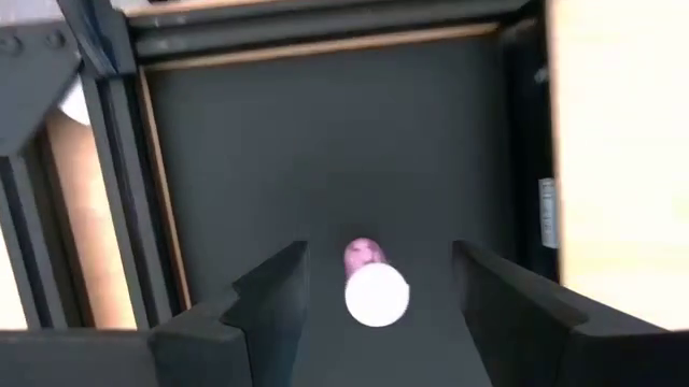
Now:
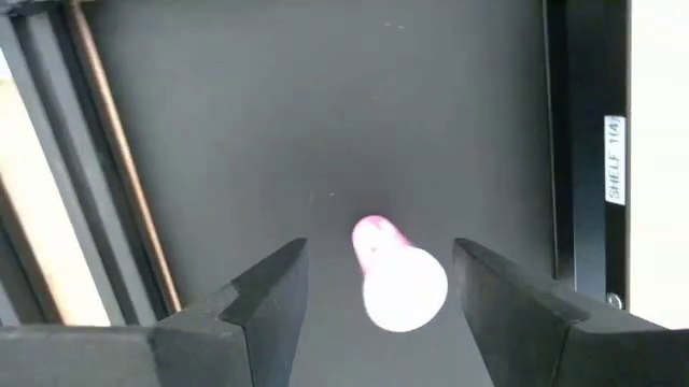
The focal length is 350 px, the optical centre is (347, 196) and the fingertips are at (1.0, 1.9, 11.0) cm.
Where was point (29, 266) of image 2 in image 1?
[75, 268]
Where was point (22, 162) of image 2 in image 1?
[85, 188]
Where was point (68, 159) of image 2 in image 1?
[122, 188]
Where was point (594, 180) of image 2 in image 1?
[536, 227]
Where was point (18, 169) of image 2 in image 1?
[78, 194]
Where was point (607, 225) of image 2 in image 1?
[545, 264]
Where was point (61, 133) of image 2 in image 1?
[120, 169]
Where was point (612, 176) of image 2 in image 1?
[545, 225]
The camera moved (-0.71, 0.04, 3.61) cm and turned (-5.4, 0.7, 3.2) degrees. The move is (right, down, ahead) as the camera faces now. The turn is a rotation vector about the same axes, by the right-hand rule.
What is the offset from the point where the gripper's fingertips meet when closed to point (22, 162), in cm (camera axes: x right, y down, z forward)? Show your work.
Same point in image 1: (85, 188)
Lens distortion: small
Corrected for the turn = (85, 188) rotated by (5.4, -0.7, -3.2) degrees = (76, 170)
Parallax in x = 76 − 22 = 54 px
Pixels from centre = 76 − 347 = -271 px
Depth = (focal length × move right − pixels from centre × move ahead) / parallax = (350 × (-0.71) − (-271) × 3.61) / 54 = (-248.5 − (-978.31)) / 54 = 729.81 / 54 = 13.5 cm
Right of the camera ≈ -12.7 cm
Down from the camera ≈ -1.3 cm
Offset = (right, down, depth) − fingertips = (-12.7, -1.3, 13.5) − (1.0, 1.9, 11.0) = (-13.7, -3.2, 2.5) cm
Between the fingers? no
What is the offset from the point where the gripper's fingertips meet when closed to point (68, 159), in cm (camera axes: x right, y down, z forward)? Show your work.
Same point in image 1: (122, 188)
Lens distortion: small
Corrected for the turn = (122, 188) rotated by (5.4, -0.7, -3.2) degrees = (114, 168)
Parallax in x = 114 − 68 = 46 px
Pixels from centre = 114 − 347 = -233 px
Depth = (focal length × move right − pixels from centre × move ahead) / parallax = (350 × (-0.71) − (-233) × 3.61) / 46 = (-248.5 − (-841.13)) / 46 = 592.63 / 46 = 12.9 cm
Right of the camera = (x − centre x) × depth / focal length = (68 − 347) × 12.9 / 350 = -10.3 cm
Down from the camera = (y − centre y) × depth / focal length = (159 − 196) × 12.9 / 350 = -1.4 cm
Offset = (right, down, depth) − fingertips = (-10.3, -1.4, 12.9) − (1.0, 1.9, 11.0) = (-11.3, -3.3, 1.9) cm
Between the fingers? no
